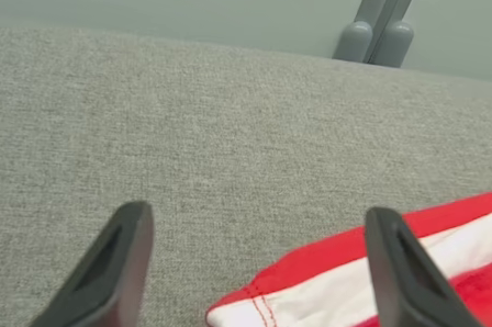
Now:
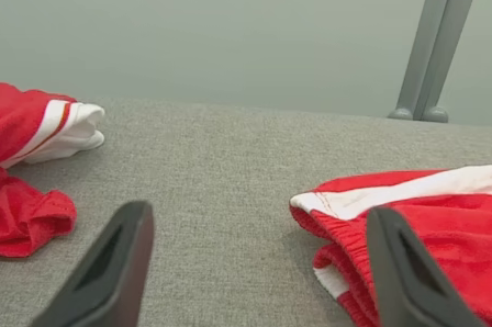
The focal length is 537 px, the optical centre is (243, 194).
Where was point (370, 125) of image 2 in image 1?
[333, 85]
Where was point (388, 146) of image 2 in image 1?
[359, 131]
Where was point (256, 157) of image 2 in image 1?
[162, 159]
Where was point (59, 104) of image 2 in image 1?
out of view
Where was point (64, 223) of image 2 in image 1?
out of view
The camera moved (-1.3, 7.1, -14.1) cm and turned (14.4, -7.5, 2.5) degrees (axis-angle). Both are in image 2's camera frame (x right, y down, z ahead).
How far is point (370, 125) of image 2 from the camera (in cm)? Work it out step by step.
In image 1: (333, 85)
Lens distortion: small
With the camera's turn undone = (333, 85) rotated by (-14.4, 7.5, -2.5) degrees = (403, 215)
Shift in y = 215 - 125 = 90 px
Pixels from centre = 215 - 194 = 21 px
Depth = (focal length * move down - pixels from centre * move ahead) / shift = (537 * 7.1 - 21 * (-14.1)) / 90 = (3812.7 - (-296.1)) / 90 = 4108.8 / 90 = 45.7 cm
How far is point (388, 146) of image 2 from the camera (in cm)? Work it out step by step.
In image 1: (359, 131)
Lens distortion: small
With the camera's turn undone = (359, 131) rotated by (-14.4, 7.5, -2.5) degrees = (436, 260)
Shift in y = 260 - 146 = 114 px
Pixels from centre = 260 - 194 = 66 px
Depth = (focal length * move down - pixels from centre * move ahead) / shift = (537 * 7.1 - 66 * (-14.1)) / 114 = (3812.7 - (-930.6)) / 114 = 4743.3 / 114 = 41.6 cm
